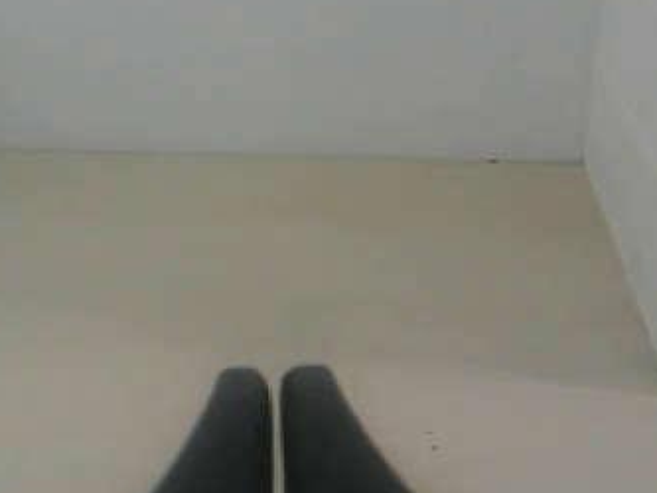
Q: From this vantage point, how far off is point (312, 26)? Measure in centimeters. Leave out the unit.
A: 64
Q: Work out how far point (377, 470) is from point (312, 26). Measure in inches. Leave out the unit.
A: 23
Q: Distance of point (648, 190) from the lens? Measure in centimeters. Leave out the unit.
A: 51
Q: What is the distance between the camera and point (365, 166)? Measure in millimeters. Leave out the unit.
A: 682
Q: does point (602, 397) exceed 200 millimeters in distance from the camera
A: yep
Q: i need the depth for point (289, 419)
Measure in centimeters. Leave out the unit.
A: 11
